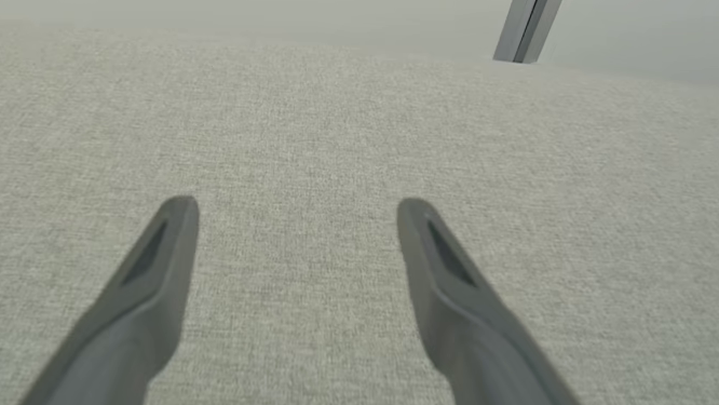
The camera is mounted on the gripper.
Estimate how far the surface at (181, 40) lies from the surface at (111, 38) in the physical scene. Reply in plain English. About 5.1 centimetres apart.
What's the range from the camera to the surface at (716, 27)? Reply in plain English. 71.0 centimetres, roughly.
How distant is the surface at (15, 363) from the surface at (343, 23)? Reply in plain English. Around 59.9 centimetres.
